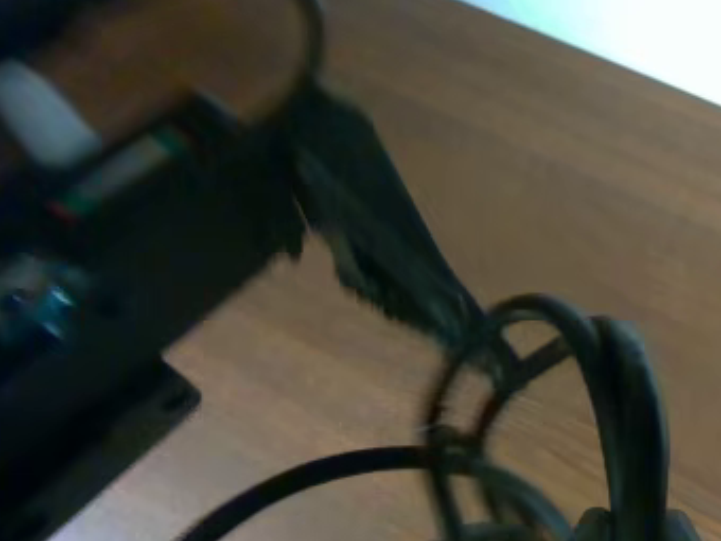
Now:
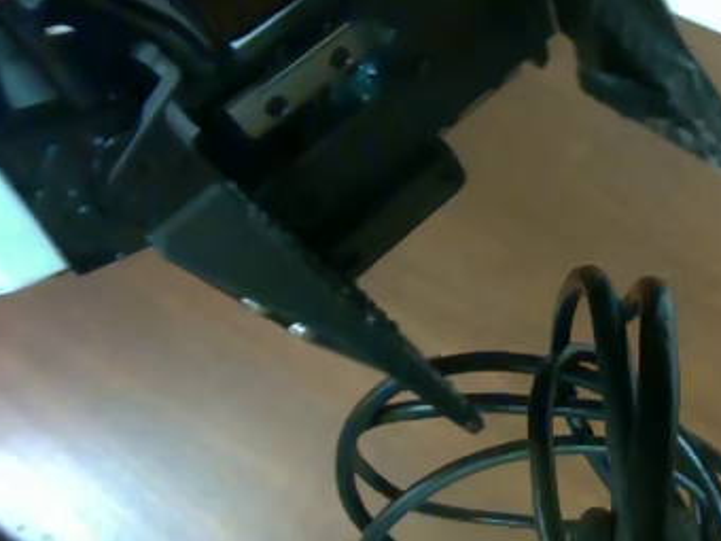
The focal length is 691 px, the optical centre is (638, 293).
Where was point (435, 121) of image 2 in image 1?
moved
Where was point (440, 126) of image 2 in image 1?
moved
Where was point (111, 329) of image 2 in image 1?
hidden
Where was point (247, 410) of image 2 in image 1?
[164, 462]
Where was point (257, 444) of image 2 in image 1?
[175, 497]
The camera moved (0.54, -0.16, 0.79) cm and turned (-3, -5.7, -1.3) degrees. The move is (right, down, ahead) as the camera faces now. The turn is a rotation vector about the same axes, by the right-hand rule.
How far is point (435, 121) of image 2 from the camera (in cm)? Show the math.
In image 1: it moved, so can't triangulate
Depth ≈ 20.3 cm
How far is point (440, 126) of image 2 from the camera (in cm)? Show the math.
In image 1: it moved, so can't triangulate
Depth ≈ 20.5 cm
